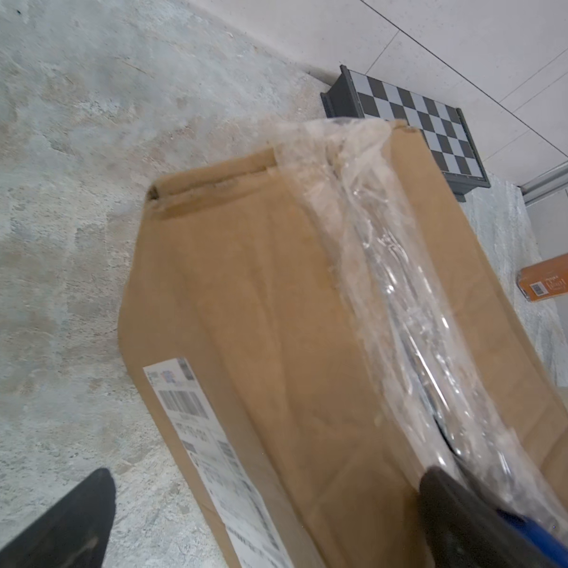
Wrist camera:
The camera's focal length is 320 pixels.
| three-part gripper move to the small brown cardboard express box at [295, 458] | right: 0.8 cm; up: 2.0 cm; back: 0.7 cm |
